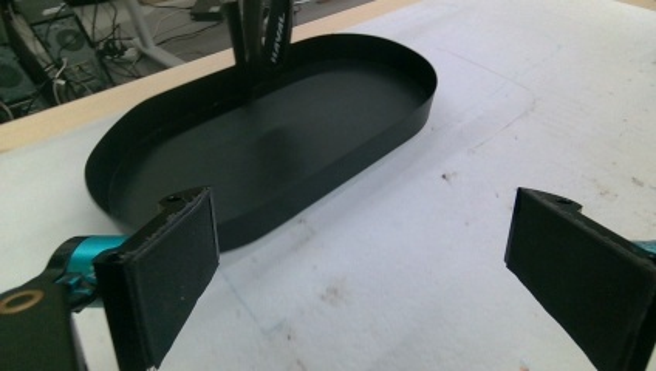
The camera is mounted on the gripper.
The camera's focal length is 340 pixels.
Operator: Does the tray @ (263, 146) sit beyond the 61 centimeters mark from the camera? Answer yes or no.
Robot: No.
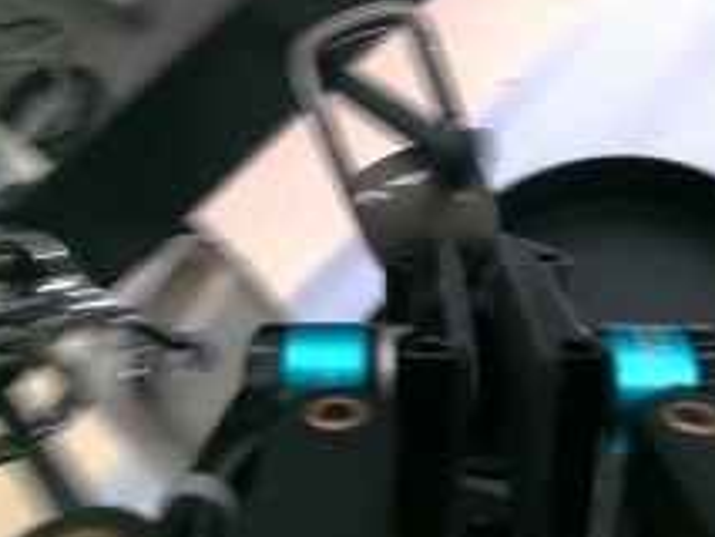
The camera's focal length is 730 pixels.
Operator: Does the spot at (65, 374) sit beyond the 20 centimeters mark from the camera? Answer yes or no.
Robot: No.
